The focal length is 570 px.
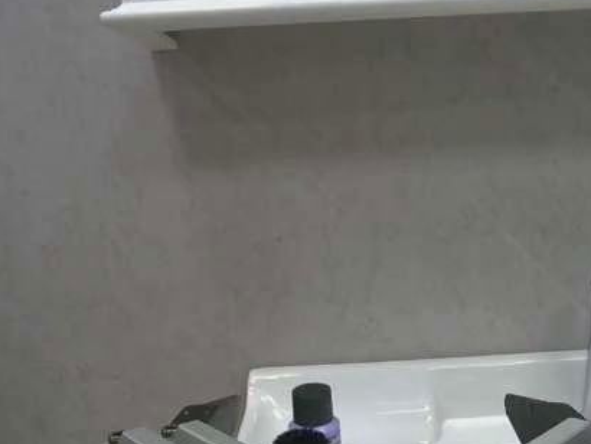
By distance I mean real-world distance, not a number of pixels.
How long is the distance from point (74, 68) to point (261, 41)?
20.7 centimetres

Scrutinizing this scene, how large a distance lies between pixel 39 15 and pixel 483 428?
26.22 inches

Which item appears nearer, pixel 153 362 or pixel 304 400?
pixel 304 400

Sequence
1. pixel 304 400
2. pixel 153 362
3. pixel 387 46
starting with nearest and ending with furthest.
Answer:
1. pixel 304 400
2. pixel 387 46
3. pixel 153 362

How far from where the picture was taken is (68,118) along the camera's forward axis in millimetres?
661

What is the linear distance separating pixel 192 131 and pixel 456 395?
0.423m

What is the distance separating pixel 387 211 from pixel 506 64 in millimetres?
203

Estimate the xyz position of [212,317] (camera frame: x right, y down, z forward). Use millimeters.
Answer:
(-97, 114, 675)

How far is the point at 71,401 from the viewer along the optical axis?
2.312ft

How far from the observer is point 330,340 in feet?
2.185

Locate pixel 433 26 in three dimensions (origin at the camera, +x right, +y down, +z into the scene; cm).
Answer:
(14.7, -20.7, 61.3)

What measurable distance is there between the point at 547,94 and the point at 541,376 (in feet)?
1.049

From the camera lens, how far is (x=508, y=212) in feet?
2.065

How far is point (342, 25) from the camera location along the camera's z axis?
2.037ft

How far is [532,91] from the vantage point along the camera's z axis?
611 millimetres

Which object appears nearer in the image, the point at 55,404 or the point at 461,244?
the point at 461,244

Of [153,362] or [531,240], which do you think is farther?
[153,362]

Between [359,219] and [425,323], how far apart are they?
0.147 meters

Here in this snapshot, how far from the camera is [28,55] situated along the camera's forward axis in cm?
65.7

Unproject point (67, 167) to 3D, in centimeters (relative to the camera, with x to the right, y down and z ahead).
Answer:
(-25.5, -5.9, 66.8)

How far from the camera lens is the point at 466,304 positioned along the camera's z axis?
2.123 ft

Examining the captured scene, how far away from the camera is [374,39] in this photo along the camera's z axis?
2.034 feet

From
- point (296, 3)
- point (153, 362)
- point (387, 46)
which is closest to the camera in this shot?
point (296, 3)
